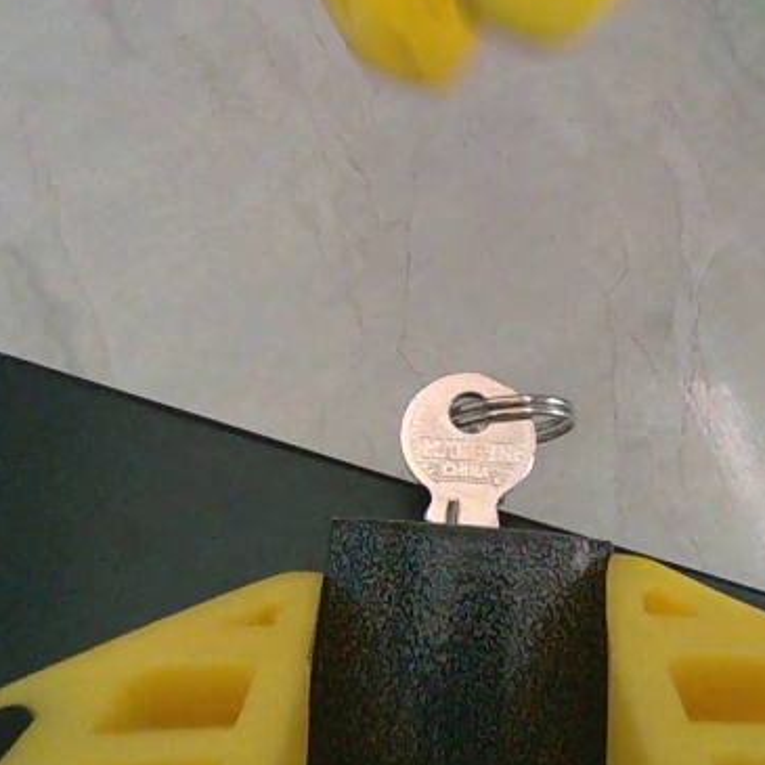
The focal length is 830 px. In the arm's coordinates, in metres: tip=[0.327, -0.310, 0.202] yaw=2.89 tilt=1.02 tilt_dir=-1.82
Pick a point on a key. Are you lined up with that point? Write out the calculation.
Key: at (470, 470)
Going straight down, the gripper lands at: (458, 615)
Error right in the picture ≈ 0.001 m
Error up in the picture ≈ 0.016 m
Picture right, in the arm's axes = (cos(yaw), sin(yaw)) = (cos(2.89), sin(2.89)) = (-0.969, 0.249)
Picture up, in the arm's axes = (-sin(yaw), cos(yaw)) = (-0.249, -0.969)
Move = error right × picture right + error up × picture up = 0.001 × (-0.969, 0.249) + 0.016 × (-0.249, -0.969) = (-0.005, -0.015) m
Goal = tip + move = (0.327, -0.310) + (-0.005, -0.015) = (0.322, -0.325) m
Distance to move = √((-0.005)² + (-0.015)²) = 0.016 m
Lined up (within 0.02 m)? 0.016 < 0.02, so yes
